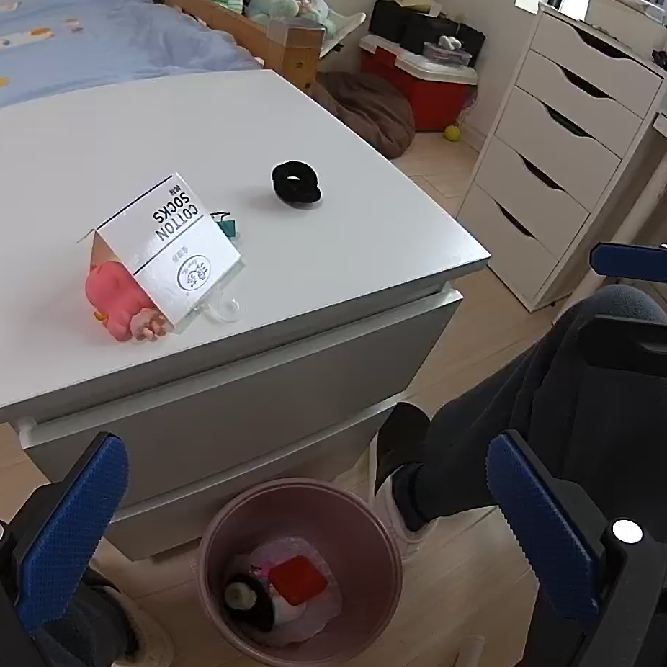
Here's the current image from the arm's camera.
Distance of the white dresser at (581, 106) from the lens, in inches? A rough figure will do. approximately 29 inches
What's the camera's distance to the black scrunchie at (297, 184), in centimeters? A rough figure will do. approximately 30 centimeters
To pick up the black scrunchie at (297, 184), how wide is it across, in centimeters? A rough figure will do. approximately 3 centimeters
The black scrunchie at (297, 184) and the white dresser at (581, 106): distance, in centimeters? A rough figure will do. approximately 82 centimeters
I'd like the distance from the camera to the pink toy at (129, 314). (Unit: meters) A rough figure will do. approximately 0.21 meters
